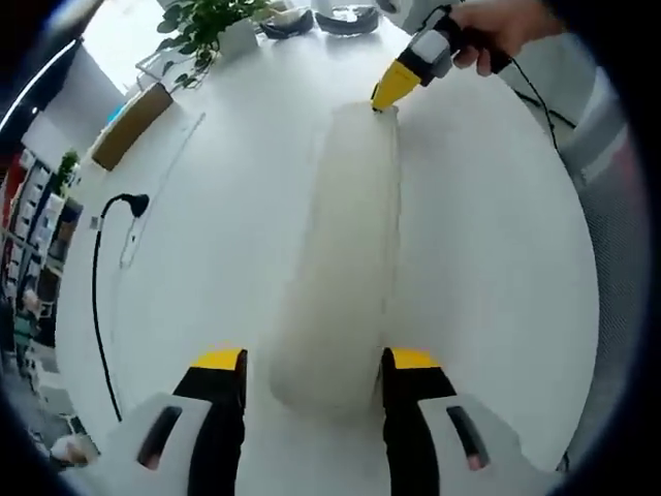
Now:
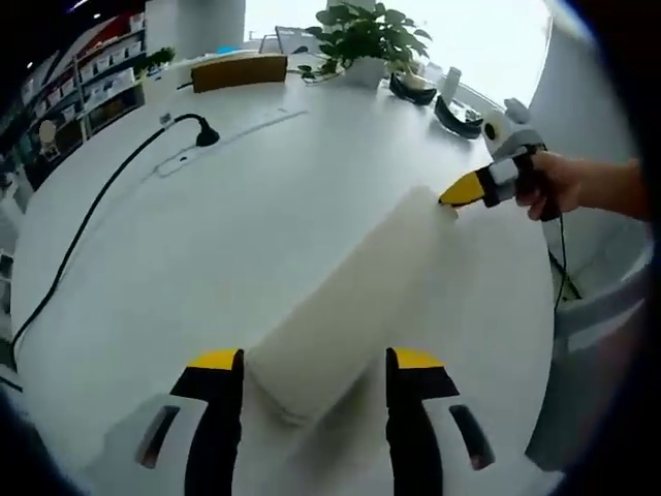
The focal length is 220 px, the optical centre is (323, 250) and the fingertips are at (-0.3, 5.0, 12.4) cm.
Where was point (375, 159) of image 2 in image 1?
[293, 109]
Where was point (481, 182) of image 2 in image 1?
[411, 68]
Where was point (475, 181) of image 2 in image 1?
[403, 70]
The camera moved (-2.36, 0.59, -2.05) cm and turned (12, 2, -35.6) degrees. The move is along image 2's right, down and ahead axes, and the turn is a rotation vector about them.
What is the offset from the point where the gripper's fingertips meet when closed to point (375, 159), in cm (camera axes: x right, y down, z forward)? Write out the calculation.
Same point in image 1: (293, 109)
Lens distortion: too large to triangulate
Depth ~ 28.9 cm
Right of the camera ~ 7.4 cm
Down from the camera ~ -13.0 cm
From the fingertips = (right, down, depth) - fingertips = (7.4, -13.0, 28.9) - (-0.3, 5.0, 12.4) = (7.7, -18.0, 16.5) cm
Would the fingertips close on that exact spot? no
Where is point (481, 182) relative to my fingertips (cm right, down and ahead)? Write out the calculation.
Same point in image 1: (411, 68)
Lens distortion: too large to triangulate
Depth ~ 16.9 cm
Right of the camera ~ 15.8 cm
Down from the camera ~ -6.8 cm
From the fingertips = (right, down, depth) - fingertips = (15.8, -6.8, 16.9) - (-0.3, 5.0, 12.4) = (16.1, -11.8, 4.5) cm
Would the fingertips close on that exact spot? no
